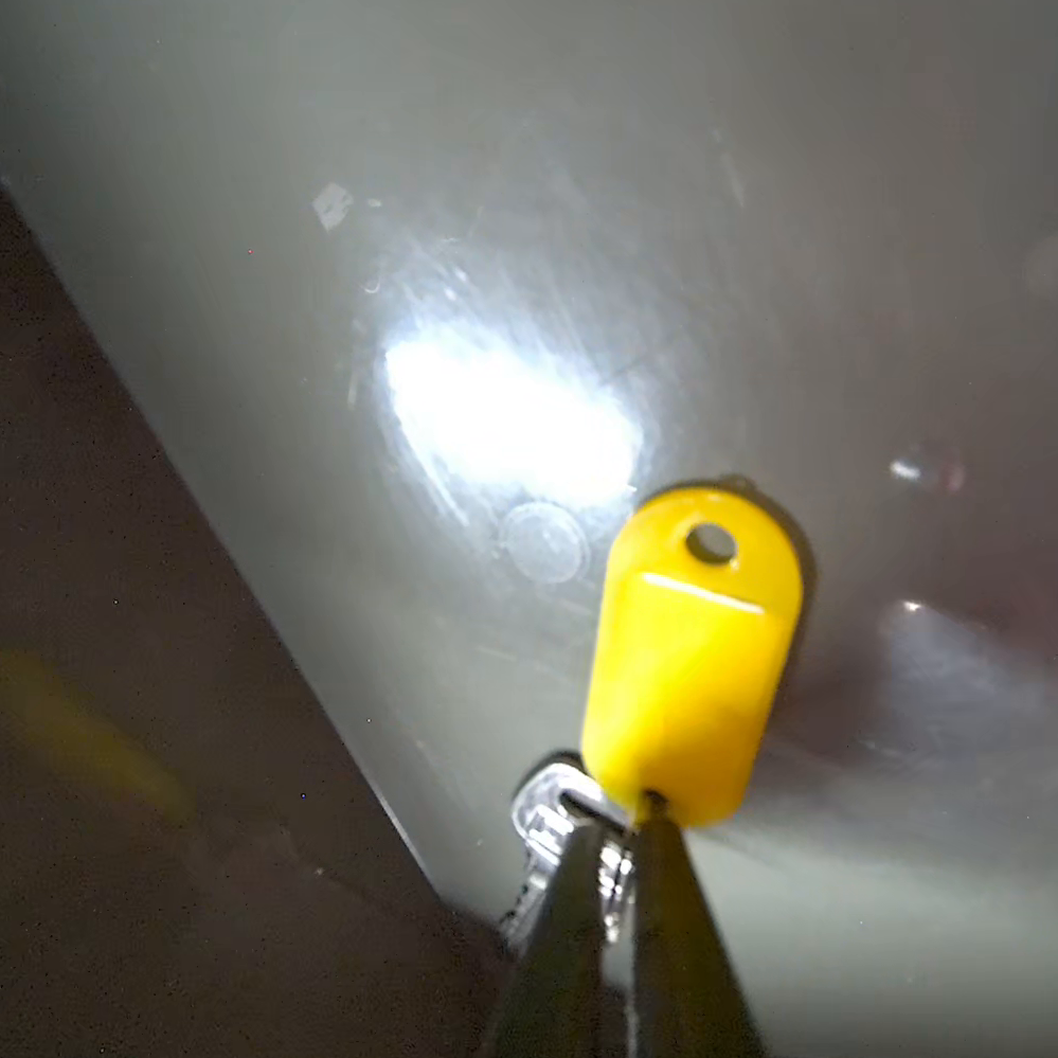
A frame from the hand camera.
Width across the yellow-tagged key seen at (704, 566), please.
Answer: Around 22 mm, I'd say.
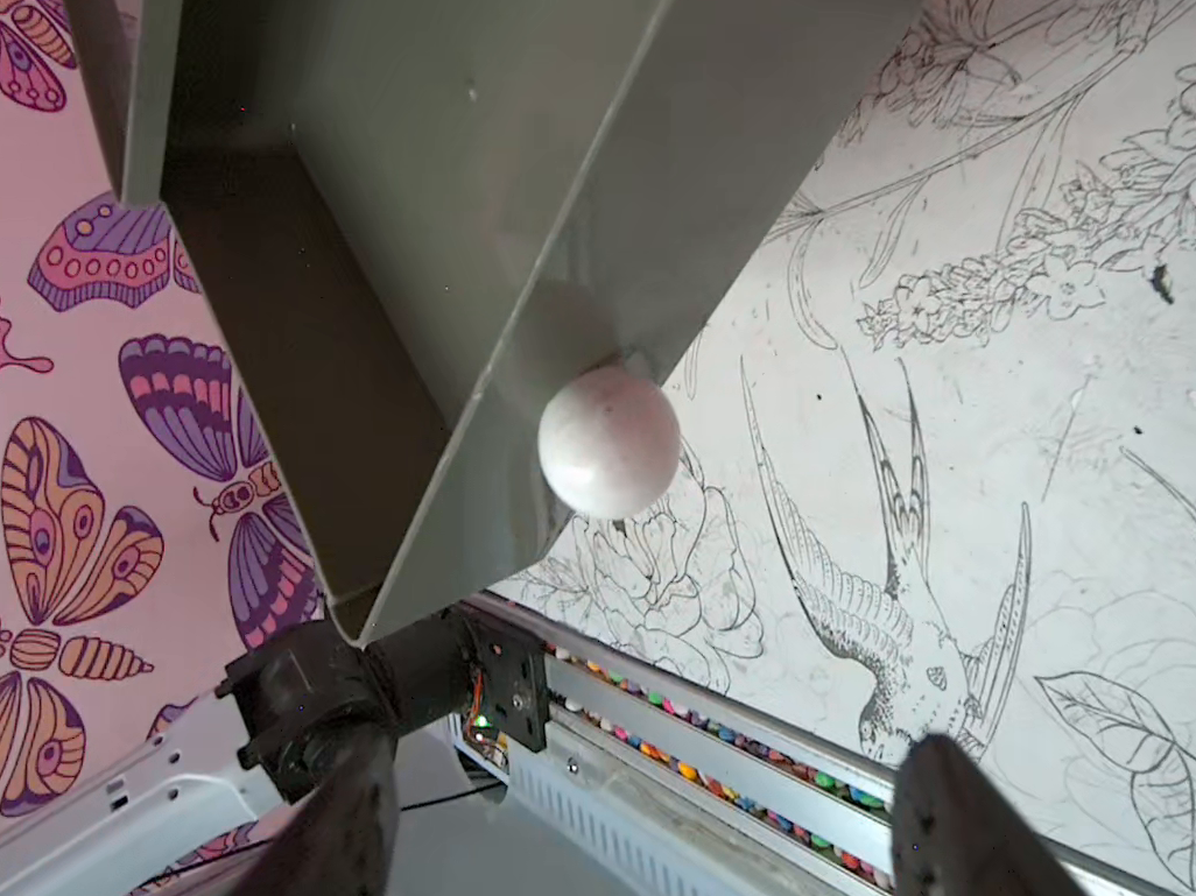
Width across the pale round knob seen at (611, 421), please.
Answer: Around 27 mm, I'd say.
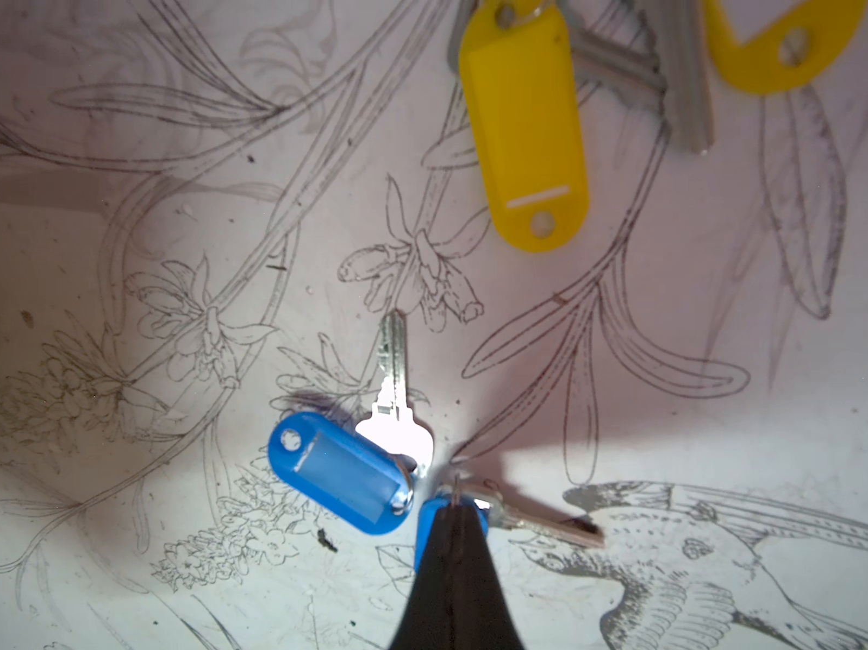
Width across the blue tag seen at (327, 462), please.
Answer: Around 23 mm, I'd say.
